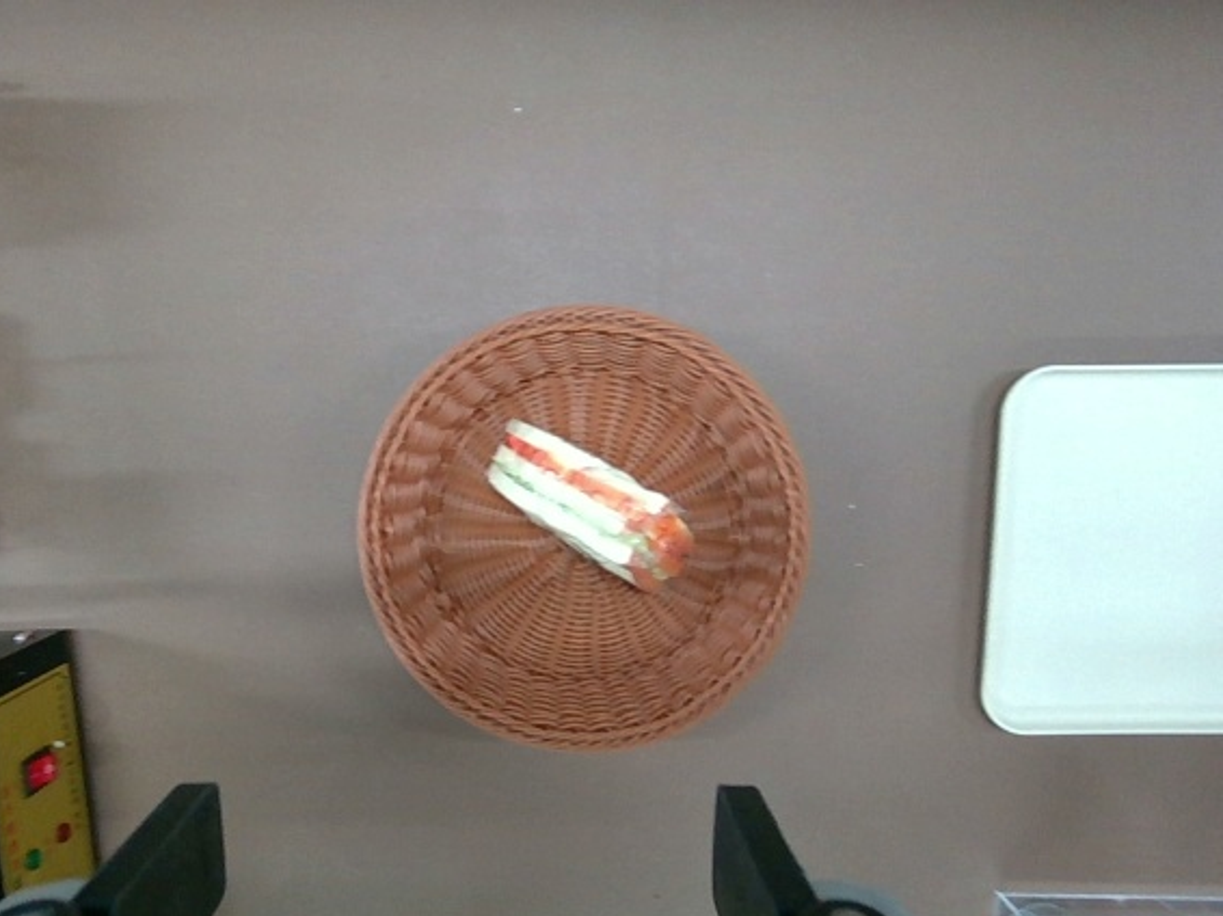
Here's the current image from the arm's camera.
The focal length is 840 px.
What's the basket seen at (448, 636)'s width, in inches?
11.4 in
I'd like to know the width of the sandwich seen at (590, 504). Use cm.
5.1 cm
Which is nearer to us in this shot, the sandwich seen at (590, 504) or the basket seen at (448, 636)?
the sandwich
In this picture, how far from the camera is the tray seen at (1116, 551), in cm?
59.4 cm
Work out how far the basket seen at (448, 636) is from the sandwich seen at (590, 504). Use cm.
16.0 cm
